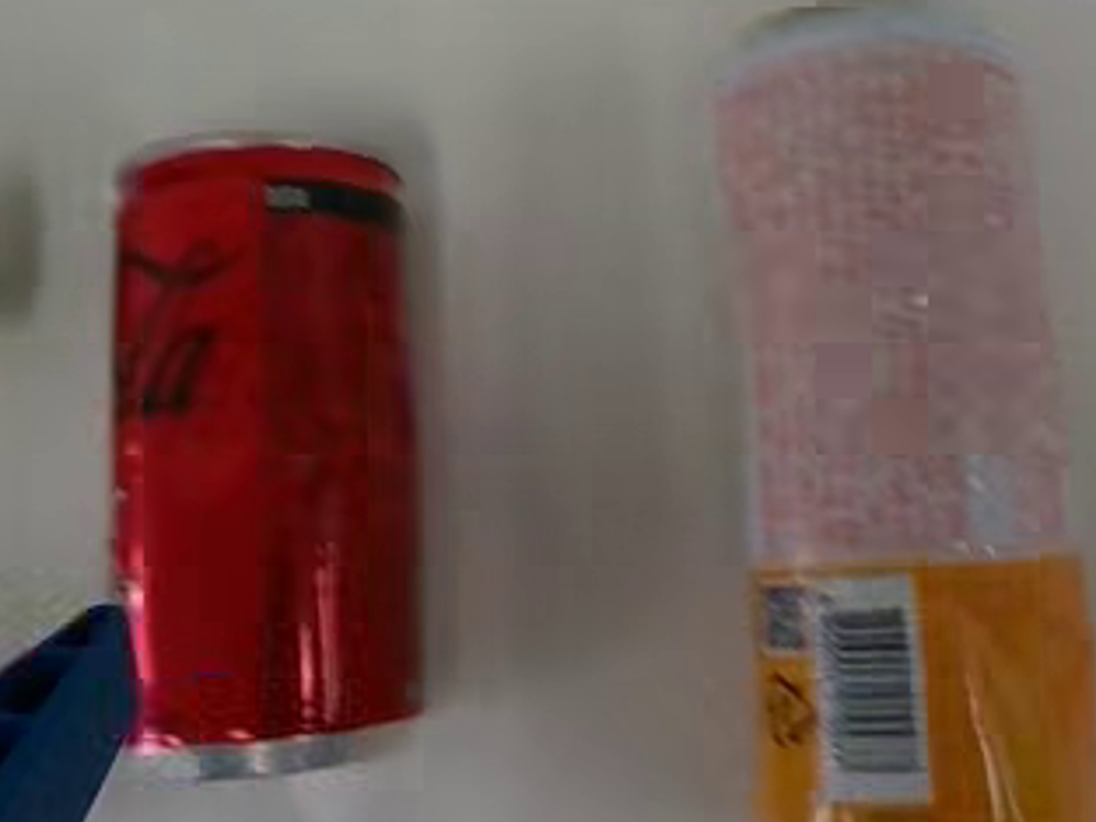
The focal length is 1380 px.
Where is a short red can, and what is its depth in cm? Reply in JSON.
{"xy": [274, 494], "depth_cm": 21.8}
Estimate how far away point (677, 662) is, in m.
0.250
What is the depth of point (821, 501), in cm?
20.1
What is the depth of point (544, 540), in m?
0.260
